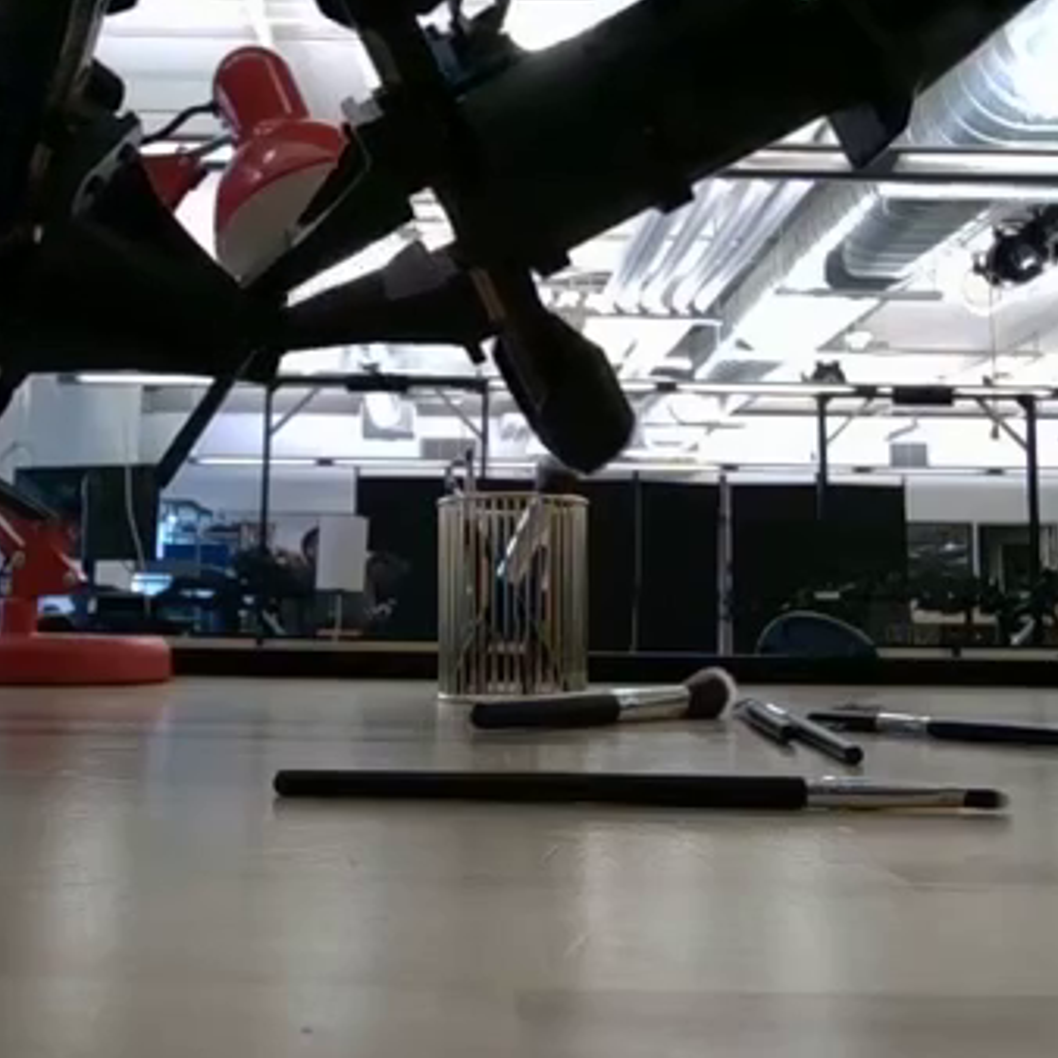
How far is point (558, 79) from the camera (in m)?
0.293
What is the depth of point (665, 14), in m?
0.292
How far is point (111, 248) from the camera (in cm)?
27.4
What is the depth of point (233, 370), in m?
0.313
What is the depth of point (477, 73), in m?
0.322
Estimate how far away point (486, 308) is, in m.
0.325
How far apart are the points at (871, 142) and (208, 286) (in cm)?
20.6
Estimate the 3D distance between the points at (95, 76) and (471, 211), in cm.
12.9
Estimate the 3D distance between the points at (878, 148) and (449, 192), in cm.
13.2
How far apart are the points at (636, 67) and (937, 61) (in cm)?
12.0
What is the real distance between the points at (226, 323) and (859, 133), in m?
0.202
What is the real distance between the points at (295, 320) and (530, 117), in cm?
9.2
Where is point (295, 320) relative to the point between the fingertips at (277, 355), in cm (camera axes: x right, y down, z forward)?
0.6, -1.1, -0.1
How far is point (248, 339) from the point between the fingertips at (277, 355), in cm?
1.5
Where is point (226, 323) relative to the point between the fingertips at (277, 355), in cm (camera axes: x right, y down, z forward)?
-1.2, -0.6, -2.0
